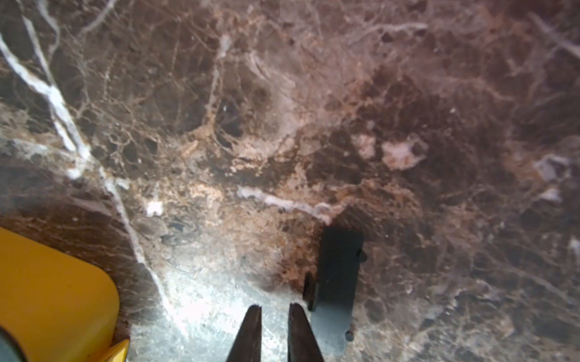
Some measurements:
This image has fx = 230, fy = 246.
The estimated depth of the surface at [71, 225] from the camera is 10.7 cm.
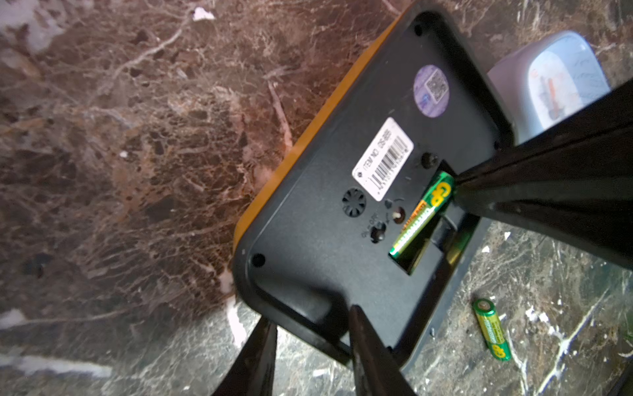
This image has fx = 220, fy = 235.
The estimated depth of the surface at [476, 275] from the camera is 17.8 cm.
